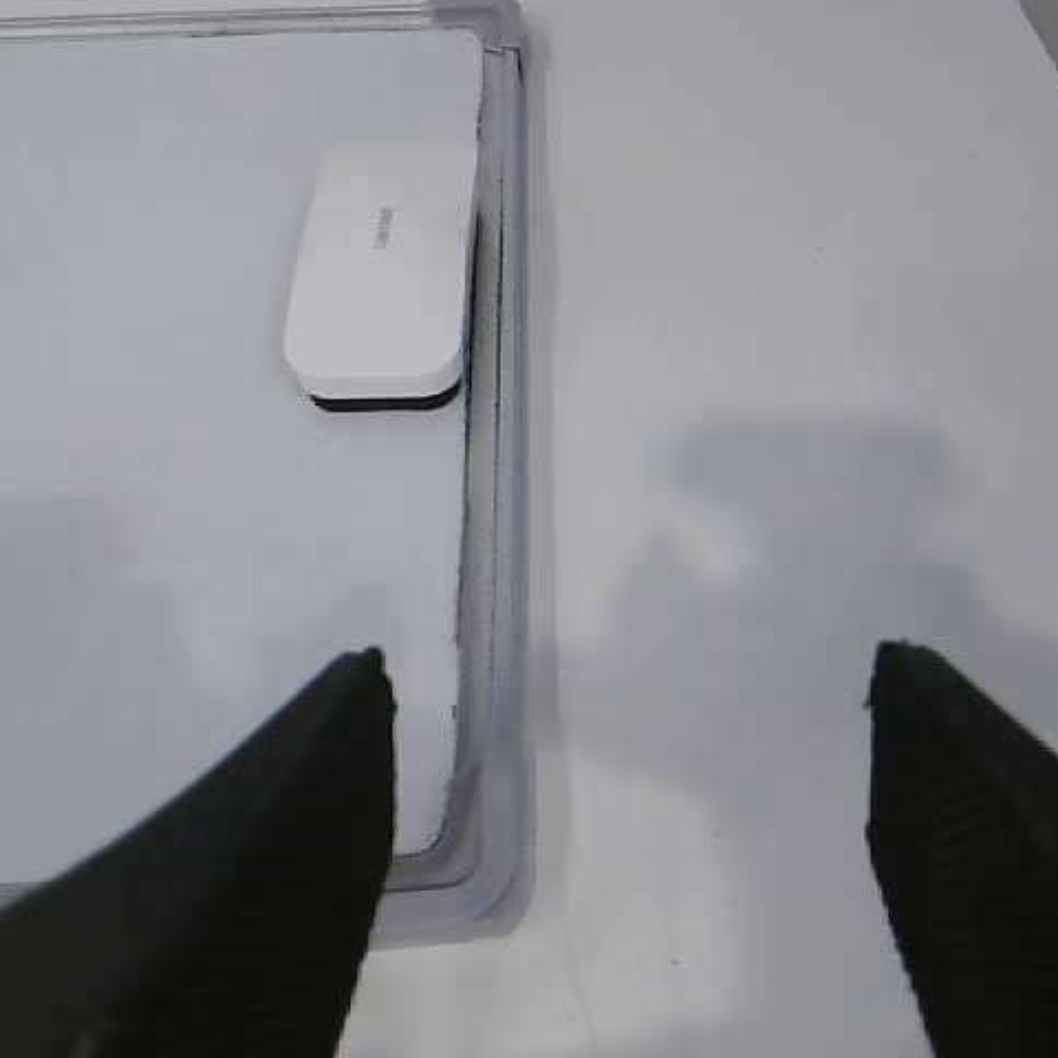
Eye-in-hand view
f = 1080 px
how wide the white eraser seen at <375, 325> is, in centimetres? It measures about 6.1cm.
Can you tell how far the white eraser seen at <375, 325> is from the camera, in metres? Roughly 0.373m.
